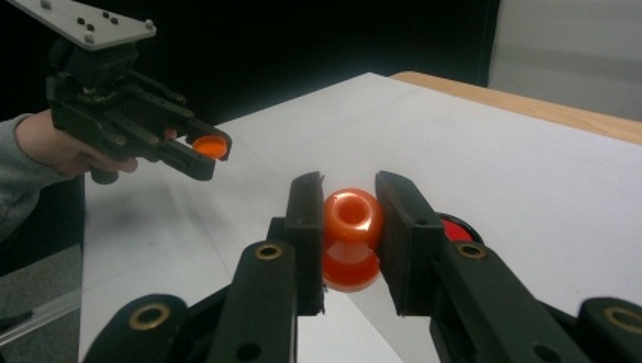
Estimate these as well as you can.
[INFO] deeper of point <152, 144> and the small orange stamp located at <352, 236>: Point <152, 144>
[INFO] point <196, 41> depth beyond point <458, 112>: 30 centimetres
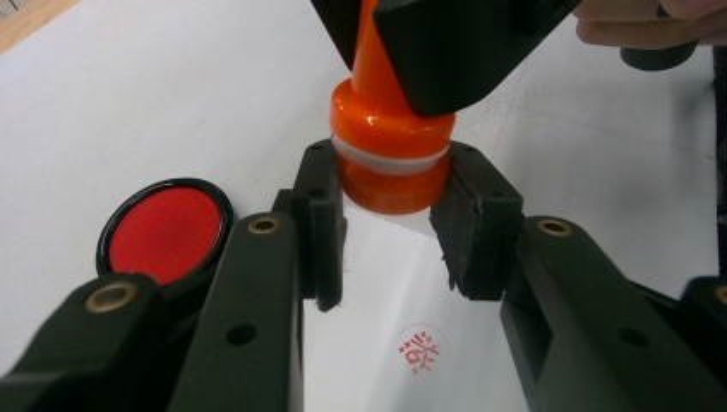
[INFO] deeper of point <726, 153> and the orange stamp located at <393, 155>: Point <726, 153>
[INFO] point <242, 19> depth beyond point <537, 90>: 7 centimetres
